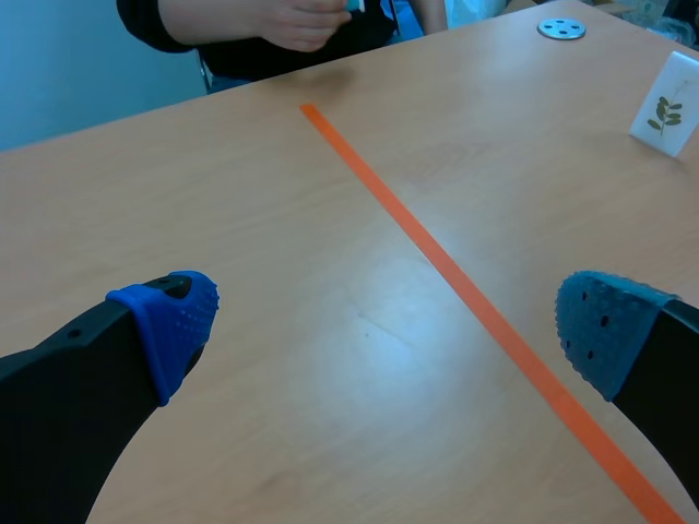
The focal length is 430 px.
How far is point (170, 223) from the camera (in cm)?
44.6
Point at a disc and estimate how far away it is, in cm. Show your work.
Pixel: (563, 28)
Edge pixels: (537, 28), (584, 28)
Size in pixels = 584 - 537 = 47 px
Physical size: about 7.7 cm
Depth = focal length * physical size / size in pixels = 430 * 7.7 / 47 = 70.4 cm
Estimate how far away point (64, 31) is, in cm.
80.3
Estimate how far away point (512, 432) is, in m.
0.306
